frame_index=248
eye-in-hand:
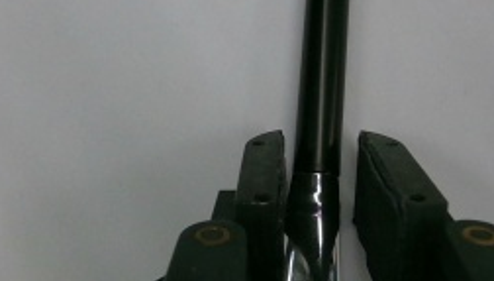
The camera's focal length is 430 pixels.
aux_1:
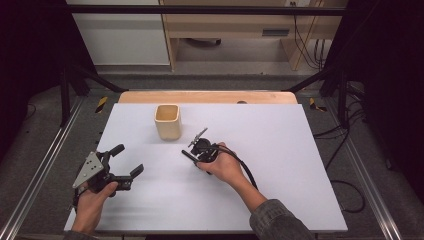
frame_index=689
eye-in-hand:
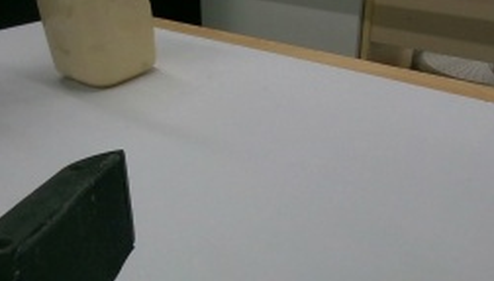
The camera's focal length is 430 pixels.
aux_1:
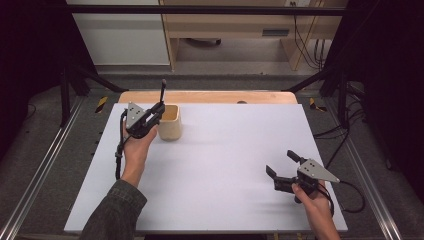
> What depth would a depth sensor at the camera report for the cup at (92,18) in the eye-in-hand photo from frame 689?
Looks like 38.5 cm.
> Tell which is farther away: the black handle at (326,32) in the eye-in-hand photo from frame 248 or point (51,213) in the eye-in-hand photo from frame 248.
Point (51,213) in the eye-in-hand photo from frame 248 is farther.
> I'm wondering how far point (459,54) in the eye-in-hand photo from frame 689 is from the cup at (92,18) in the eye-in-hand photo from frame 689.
Roughly 130.6 cm.
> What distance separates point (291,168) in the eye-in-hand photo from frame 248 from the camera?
Estimated at 9.8 cm.
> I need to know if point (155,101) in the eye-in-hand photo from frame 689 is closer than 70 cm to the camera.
yes
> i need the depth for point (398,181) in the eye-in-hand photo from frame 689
27.0 cm from the camera.
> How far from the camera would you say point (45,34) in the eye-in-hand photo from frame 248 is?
Approximately 12.5 cm.
